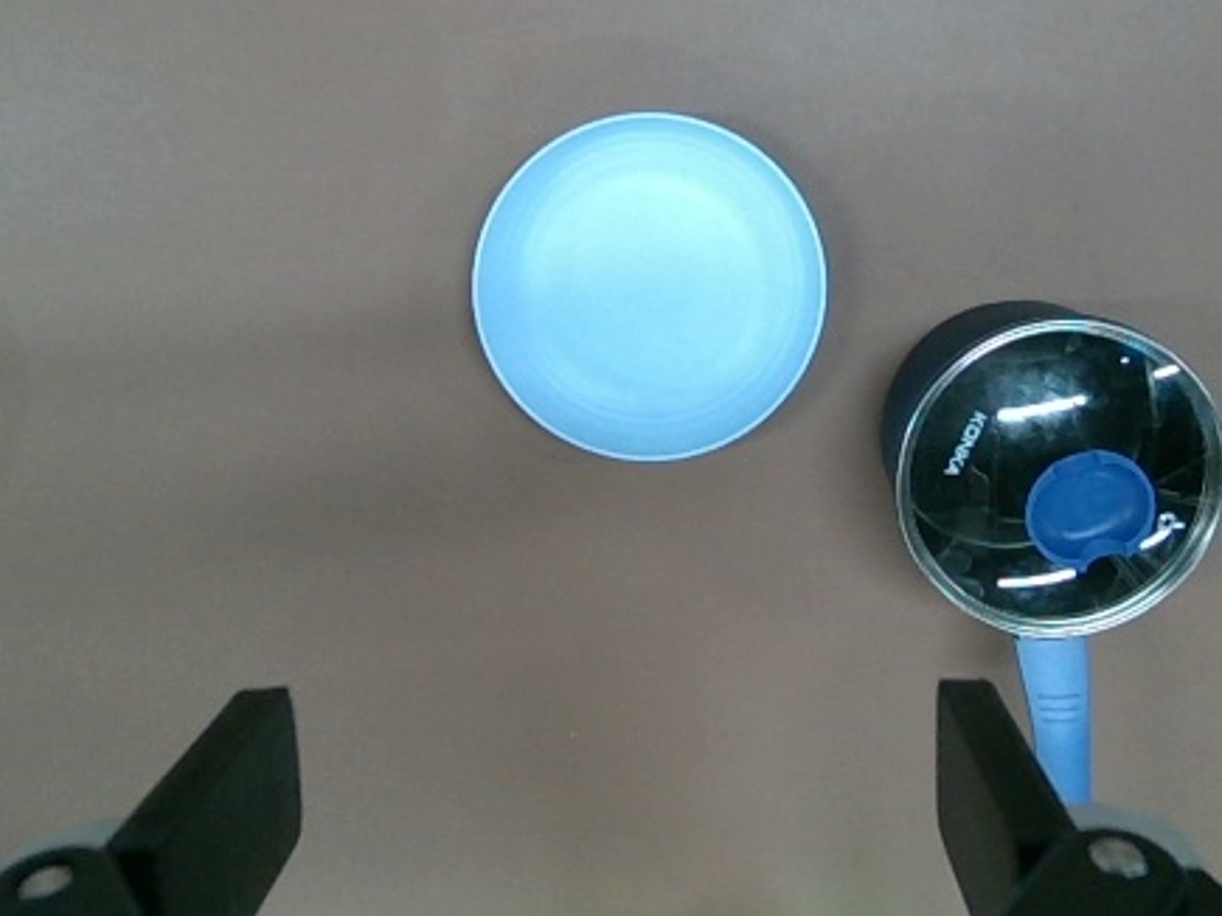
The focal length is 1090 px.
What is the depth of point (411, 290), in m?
0.641
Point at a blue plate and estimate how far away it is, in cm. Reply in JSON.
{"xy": [647, 282], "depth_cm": 63.6}
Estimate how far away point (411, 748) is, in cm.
68.5
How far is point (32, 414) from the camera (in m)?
0.655
